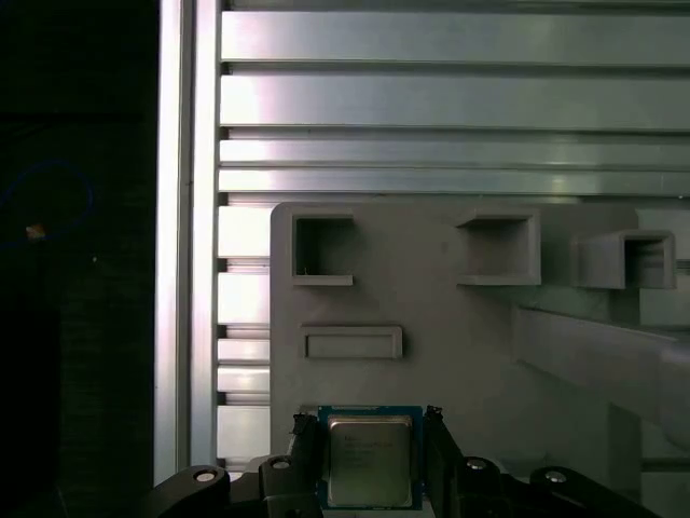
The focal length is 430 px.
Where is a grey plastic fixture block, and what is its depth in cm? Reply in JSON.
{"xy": [621, 259], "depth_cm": 21.3}
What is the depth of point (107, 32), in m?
1.12
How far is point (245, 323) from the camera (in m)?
0.26
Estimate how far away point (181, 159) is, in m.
0.26
